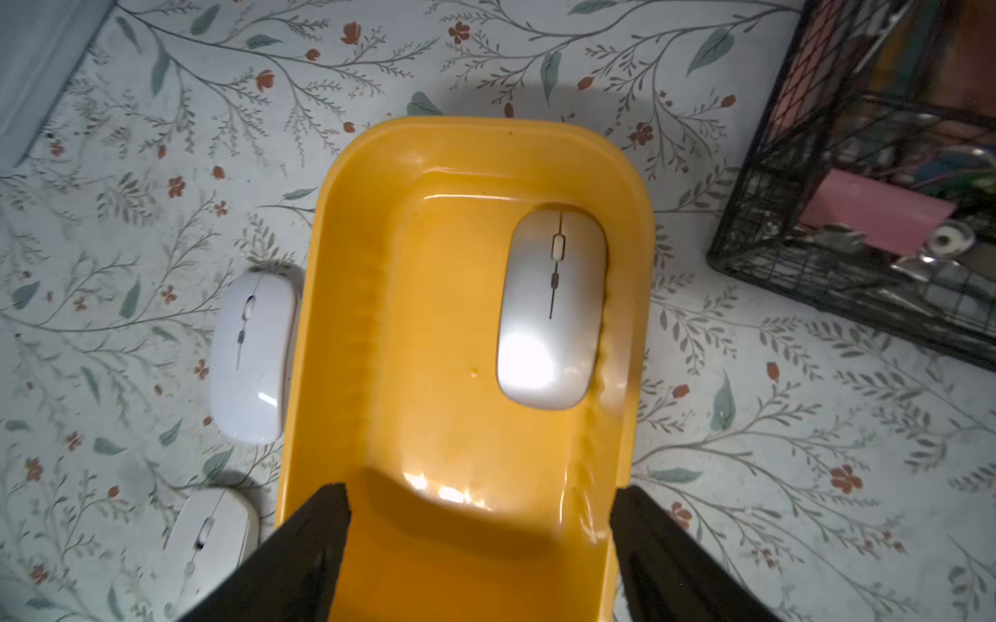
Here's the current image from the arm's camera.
the flat silver-white wireless mouse offset from fingertips = Right: 3.7 cm, up: 0.0 cm, forward: 10.9 cm.
measured depth of the mustard-yellow rounded plastic storage box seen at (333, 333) = 19.4 cm.
lateral correction for the mustard-yellow rounded plastic storage box = Left.
